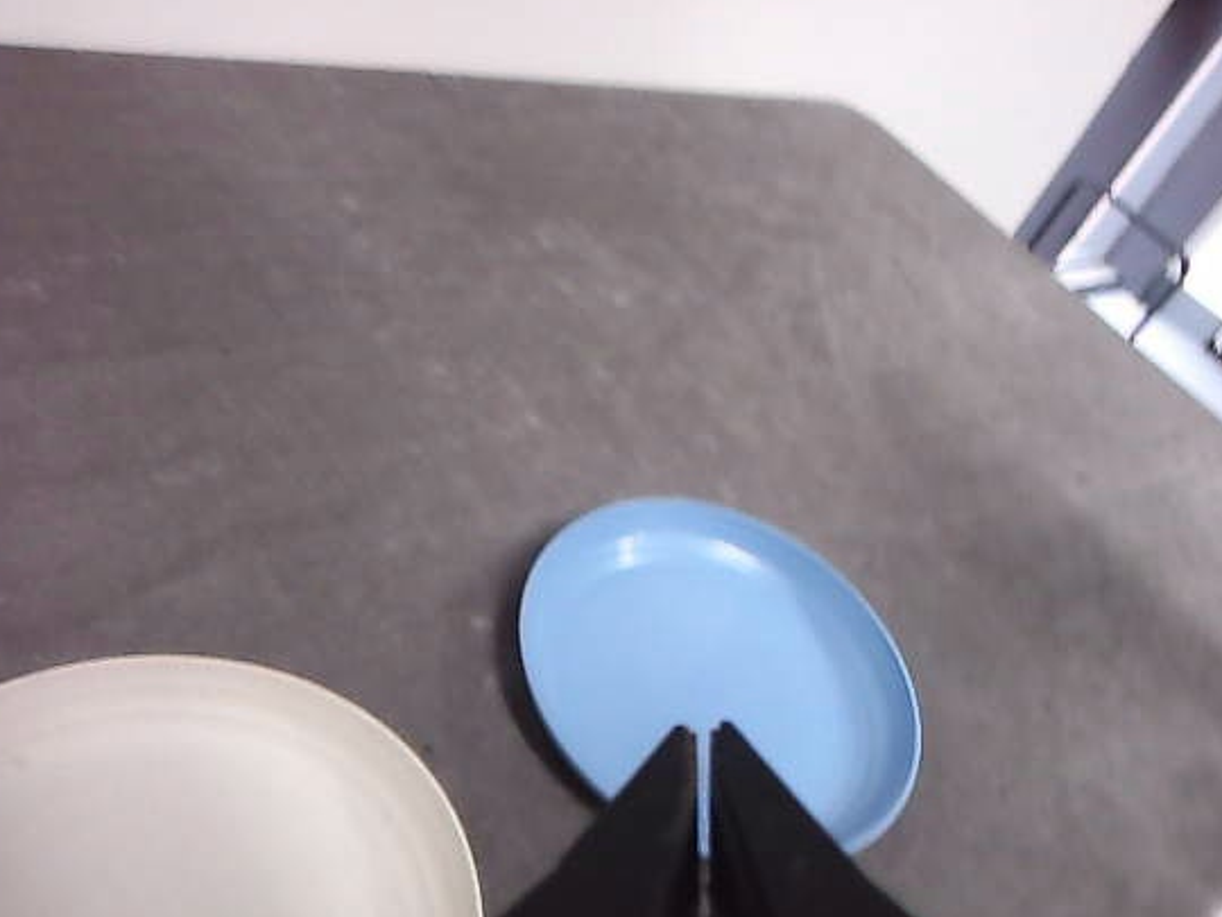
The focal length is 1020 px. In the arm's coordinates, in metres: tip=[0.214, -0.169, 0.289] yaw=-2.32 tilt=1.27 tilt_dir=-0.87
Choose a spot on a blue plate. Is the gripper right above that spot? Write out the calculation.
Blue plate: pixel (711, 653)
Where the gripper would land: below the image
Offset right in the image ≈ 0.100 m
Offset up in the image ≈ 0.270 m
Image right, in the arm's axes = (cos(yaw), sin(yaw)) = (cos(-2.32), sin(-2.32)) = (-0.681, -0.732)
Image up, in the arm's axes = (-sin(yaw), cos(yaw)) = (0.732, -0.681)
Move = offset right × image right + offset up × image up = 0.100 × (-0.681, -0.732) + 0.270 × (0.732, -0.681) = (0.130, -0.257) m
Target = tip + move = (0.214, -0.169) + (0.130, -0.257) = (0.344, -0.426) m
Length of the move = √(0.130² + (-0.257)²) = 0.288 m
Lined up (within 0.02 m)? 0.288 ≥ 0.02, so no
